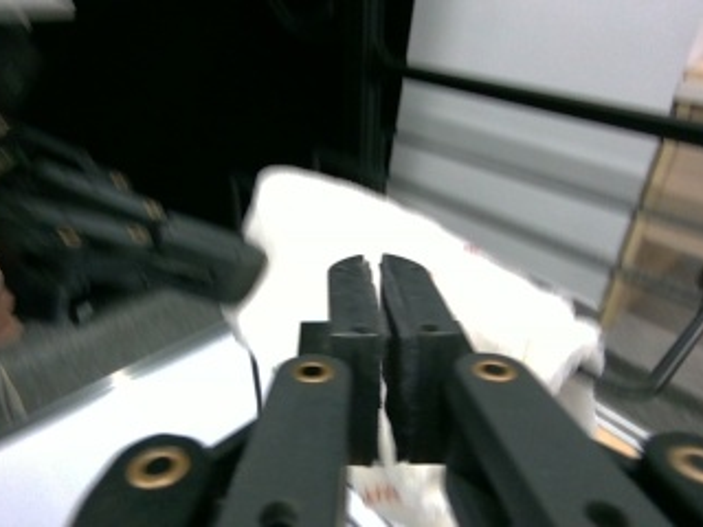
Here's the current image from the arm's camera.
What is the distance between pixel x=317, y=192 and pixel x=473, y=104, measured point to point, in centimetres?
141.2cm

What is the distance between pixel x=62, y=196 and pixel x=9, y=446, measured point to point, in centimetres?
34.4cm

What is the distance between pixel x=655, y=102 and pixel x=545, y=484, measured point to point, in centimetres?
131.1cm

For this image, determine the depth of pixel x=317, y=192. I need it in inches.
7.3in

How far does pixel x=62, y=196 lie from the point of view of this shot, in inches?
6.6in

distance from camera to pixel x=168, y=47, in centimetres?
115.5cm

